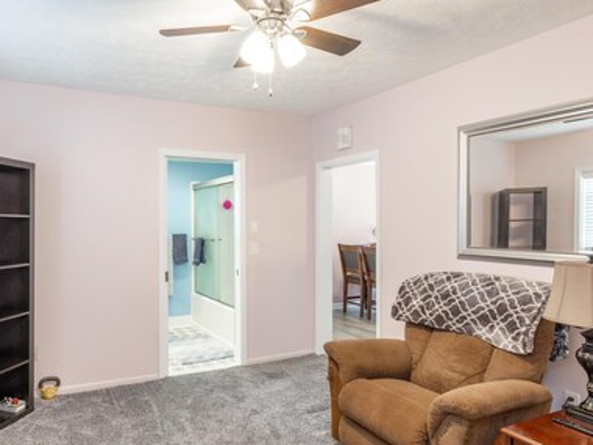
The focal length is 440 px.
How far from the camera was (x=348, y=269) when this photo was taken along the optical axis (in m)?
7.00

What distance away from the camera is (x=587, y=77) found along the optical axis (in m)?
2.70

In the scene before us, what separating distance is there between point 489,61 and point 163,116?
2.52m

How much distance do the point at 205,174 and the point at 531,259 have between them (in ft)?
13.9

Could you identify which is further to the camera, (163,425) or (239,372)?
(239,372)

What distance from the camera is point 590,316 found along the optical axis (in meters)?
2.07

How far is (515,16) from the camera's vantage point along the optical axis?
263 cm

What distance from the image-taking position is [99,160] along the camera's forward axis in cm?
347

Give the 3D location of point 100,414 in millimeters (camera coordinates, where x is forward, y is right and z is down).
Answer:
(2958, -1434, 1404)

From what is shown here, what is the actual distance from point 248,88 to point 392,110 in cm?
120

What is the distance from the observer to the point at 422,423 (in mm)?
2236

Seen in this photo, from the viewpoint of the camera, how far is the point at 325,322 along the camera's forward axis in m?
4.74

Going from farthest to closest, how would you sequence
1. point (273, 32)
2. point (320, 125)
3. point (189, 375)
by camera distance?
point (320, 125) > point (189, 375) > point (273, 32)

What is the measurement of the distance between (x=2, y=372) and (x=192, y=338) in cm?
260

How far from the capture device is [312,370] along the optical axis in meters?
4.13

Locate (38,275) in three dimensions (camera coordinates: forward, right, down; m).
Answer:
(3.18, -2.08, 0.43)

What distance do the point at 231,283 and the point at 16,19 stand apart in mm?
3427

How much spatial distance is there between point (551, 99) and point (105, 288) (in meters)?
3.39

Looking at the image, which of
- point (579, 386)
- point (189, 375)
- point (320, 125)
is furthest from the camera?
point (320, 125)

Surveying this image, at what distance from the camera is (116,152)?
3552 mm

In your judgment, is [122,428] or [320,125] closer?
[122,428]

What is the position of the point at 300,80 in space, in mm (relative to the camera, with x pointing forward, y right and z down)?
(3436, 0, -1096)
